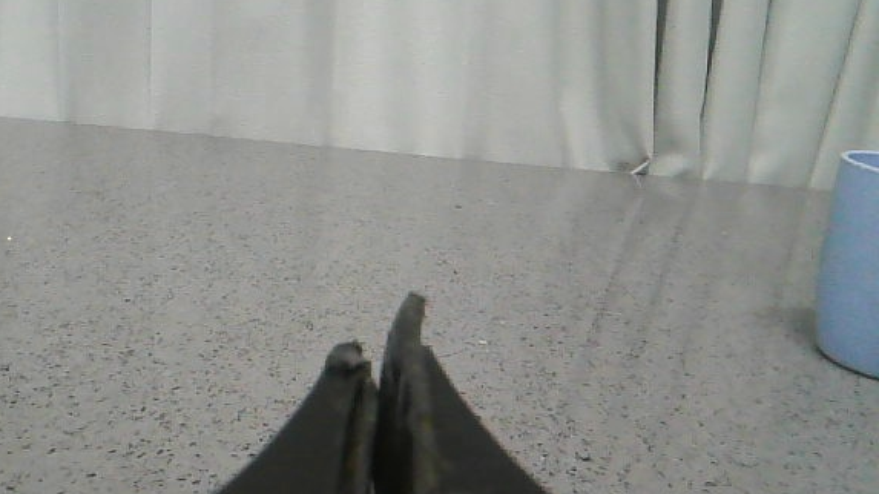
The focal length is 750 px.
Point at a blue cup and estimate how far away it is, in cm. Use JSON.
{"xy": [850, 253], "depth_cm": 38.1}
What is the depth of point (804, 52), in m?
0.77
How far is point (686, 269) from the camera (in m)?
0.53
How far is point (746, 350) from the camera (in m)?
0.41
